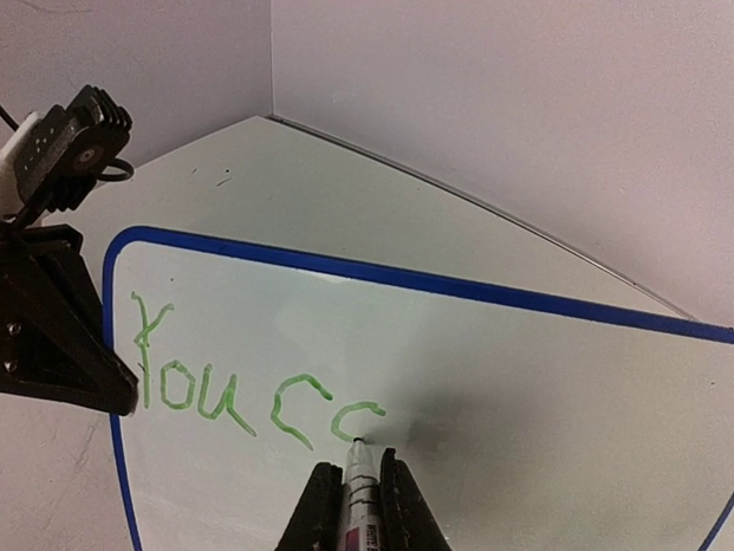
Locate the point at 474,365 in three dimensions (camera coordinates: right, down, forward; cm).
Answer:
(3.5, 2.9, 12.7)

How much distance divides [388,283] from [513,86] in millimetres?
427

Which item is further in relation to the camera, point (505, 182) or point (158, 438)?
point (505, 182)

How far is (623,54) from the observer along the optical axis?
0.335 metres

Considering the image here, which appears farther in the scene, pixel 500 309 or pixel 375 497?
pixel 500 309

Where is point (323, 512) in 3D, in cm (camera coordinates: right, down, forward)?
(-0.8, 4.5, 6.8)

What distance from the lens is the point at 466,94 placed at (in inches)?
19.12

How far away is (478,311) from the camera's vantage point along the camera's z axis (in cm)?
12.5

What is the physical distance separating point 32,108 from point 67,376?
0.454 meters

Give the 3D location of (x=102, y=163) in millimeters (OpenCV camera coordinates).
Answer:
(-116, -49, 148)

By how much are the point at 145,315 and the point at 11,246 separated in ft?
0.261

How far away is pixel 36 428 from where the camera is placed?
0.799 feet

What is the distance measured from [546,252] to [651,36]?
11.22 inches

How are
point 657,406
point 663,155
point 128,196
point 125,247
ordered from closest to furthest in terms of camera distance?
point 657,406 < point 125,247 < point 663,155 < point 128,196

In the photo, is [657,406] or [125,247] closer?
[657,406]

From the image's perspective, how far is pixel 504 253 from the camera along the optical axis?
45.2 centimetres

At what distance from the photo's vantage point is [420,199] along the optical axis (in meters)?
0.520

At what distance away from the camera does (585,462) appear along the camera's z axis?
0.411ft

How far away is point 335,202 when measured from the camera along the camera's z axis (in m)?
0.500

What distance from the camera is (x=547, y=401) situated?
12.5 centimetres

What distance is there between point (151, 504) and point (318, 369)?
12.2cm

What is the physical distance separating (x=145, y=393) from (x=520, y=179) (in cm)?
49.6

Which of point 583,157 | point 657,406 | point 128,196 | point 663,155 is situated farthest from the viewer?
point 128,196
